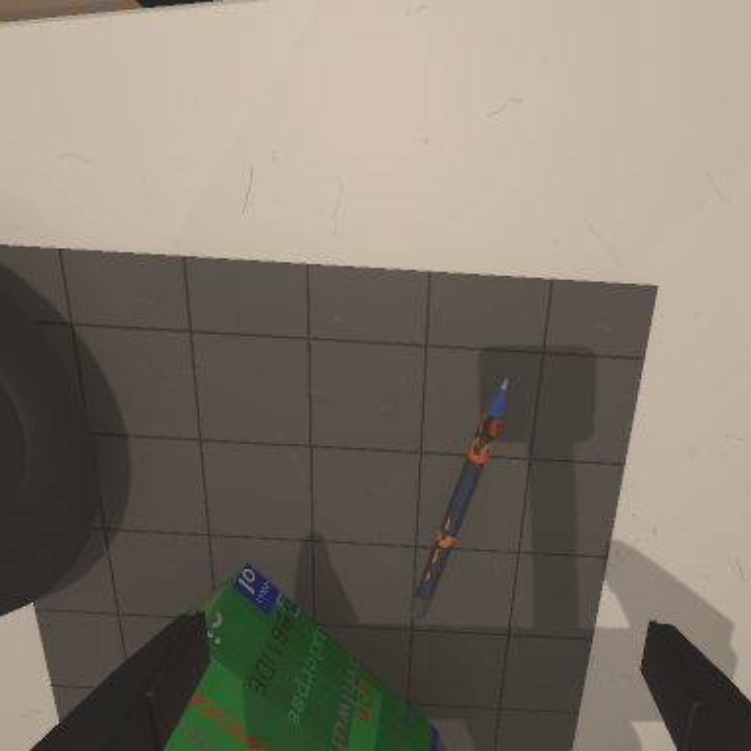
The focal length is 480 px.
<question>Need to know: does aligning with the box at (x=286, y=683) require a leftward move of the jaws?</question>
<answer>Yes</answer>
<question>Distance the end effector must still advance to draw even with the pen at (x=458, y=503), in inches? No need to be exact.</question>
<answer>Around 3 inches</answer>
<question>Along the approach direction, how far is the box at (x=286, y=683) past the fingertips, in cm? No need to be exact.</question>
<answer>Around 4 centimeters</answer>
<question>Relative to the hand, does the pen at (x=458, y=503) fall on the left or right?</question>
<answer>Right</answer>
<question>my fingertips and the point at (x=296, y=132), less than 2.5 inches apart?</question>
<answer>No</answer>
